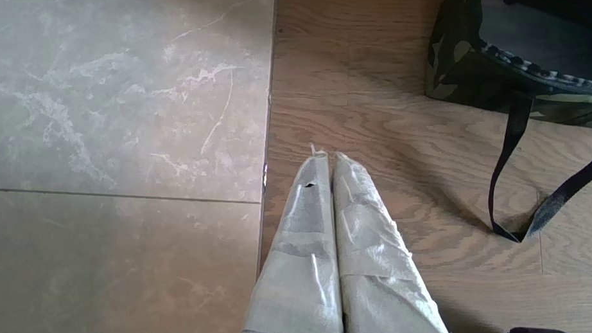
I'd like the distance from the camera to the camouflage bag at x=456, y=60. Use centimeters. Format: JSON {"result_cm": 58.7}
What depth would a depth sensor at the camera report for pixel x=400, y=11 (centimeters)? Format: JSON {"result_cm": 74.3}
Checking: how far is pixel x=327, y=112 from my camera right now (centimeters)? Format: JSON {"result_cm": 69.2}
